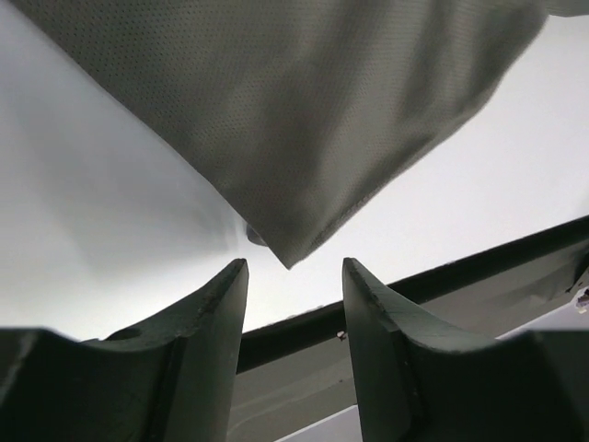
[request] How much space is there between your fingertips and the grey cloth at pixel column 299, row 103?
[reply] The fingertips are 63 millimetres from the grey cloth.
